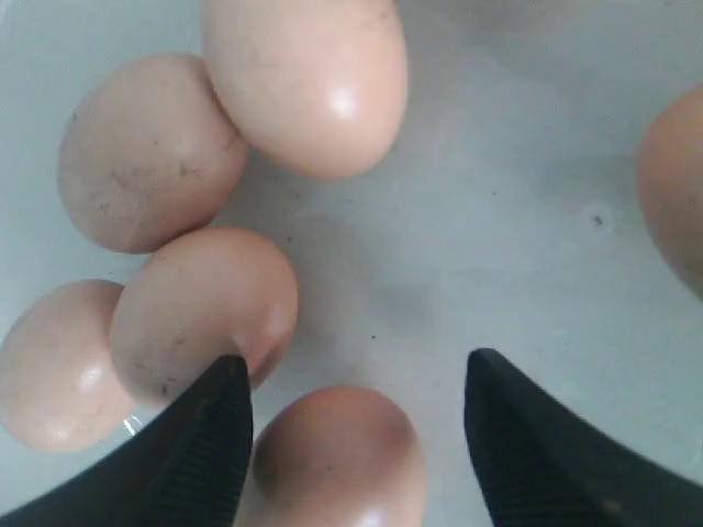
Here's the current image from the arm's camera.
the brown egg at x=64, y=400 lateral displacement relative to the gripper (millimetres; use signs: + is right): -78
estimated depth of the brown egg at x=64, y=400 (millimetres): 147
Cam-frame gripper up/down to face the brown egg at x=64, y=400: down
